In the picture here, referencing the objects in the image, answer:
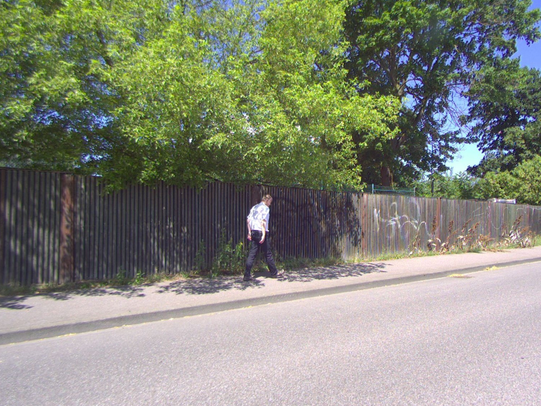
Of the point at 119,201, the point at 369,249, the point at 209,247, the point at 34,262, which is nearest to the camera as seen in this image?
the point at 34,262

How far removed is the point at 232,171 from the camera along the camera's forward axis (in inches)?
354

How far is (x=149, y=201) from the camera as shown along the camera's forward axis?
769 cm

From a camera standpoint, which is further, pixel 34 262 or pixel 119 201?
pixel 119 201

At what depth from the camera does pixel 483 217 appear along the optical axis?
15.1 m

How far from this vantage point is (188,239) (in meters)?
8.11

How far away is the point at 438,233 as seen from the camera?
43.6 feet

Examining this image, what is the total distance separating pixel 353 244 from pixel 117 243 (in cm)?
669

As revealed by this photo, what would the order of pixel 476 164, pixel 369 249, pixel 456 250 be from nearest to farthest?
pixel 369 249, pixel 456 250, pixel 476 164

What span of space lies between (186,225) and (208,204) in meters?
0.71

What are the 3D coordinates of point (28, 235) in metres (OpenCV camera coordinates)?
(-4.31, 0.57, 6.63)

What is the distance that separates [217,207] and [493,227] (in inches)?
537

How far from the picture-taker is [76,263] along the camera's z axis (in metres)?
6.99

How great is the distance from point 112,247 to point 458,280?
774 cm

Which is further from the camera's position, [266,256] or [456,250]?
[456,250]

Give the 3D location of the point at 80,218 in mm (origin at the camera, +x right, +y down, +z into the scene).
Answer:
(-3626, 285, 7060)

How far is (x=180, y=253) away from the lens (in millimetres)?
8005

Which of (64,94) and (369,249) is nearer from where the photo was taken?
(64,94)

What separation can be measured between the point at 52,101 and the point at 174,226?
349 cm

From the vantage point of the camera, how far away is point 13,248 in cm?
655

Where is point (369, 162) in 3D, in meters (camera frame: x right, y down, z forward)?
(6.66, -2.59, 23.26)

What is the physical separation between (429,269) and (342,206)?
3.06 metres

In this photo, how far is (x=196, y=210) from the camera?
826cm
